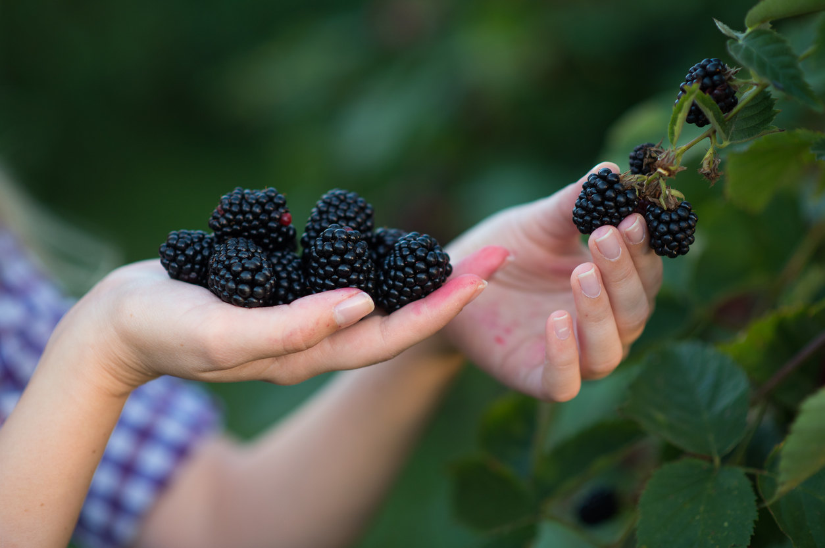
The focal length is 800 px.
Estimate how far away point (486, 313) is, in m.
0.349
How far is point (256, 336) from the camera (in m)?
0.265
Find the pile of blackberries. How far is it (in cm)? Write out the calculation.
Location: (322, 259)
Endpoints: (161, 244), (448, 261)
Apparent span = sqrt((448 - 161)^2 + (261 - 244)^2) = 288 px
Physical span: about 11.2 cm
Distance = focal length * physical span / apparent span = 800 * 11.2 / 288 = 31.1 cm
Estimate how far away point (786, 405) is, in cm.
31.0
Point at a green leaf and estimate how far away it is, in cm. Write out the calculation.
Location: (692, 398)
Endpoints: (639, 375), (745, 422)
Apparent span = sqrt((745 - 639)^2 + (422 - 375)^2) = 116 px
Physical span: about 4.4 cm
Distance = focal length * physical span / apparent span = 800 * 4.4 / 116 = 30.3 cm
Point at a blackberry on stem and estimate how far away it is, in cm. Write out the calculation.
Location: (603, 202)
Endpoints: (575, 225), (623, 184)
Apparent span = sqrt((623 - 575)^2 + (225 - 184)^2) = 63 px
Physical span: about 2.2 cm
Distance = focal length * physical span / apparent span = 800 * 2.2 / 63 = 27.9 cm
